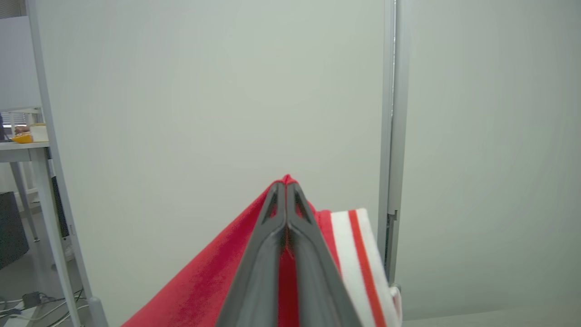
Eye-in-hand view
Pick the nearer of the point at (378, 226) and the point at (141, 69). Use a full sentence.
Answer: Comparing the point at (378, 226) with the point at (141, 69), the nearer to the camera is the point at (141, 69).
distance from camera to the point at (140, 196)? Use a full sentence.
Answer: The picture puts the point at (140, 196) at a depth of 65.4 cm.
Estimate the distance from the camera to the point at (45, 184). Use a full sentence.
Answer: The point at (45, 184) appears at a camera distance of 76.2 cm.
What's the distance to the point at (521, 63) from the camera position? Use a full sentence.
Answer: The point at (521, 63) has a depth from the camera of 61.8 cm.
